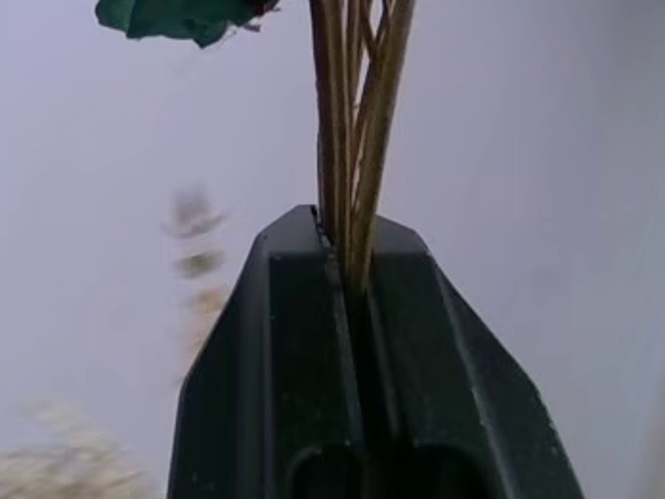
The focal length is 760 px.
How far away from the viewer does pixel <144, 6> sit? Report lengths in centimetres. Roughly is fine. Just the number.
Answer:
9
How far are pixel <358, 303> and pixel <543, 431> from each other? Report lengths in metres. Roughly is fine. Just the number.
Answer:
0.02
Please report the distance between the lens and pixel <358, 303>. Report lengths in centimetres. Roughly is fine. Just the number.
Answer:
8
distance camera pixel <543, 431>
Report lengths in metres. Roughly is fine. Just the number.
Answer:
0.07
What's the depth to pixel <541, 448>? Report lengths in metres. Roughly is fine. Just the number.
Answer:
0.07
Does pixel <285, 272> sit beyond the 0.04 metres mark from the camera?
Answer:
Yes
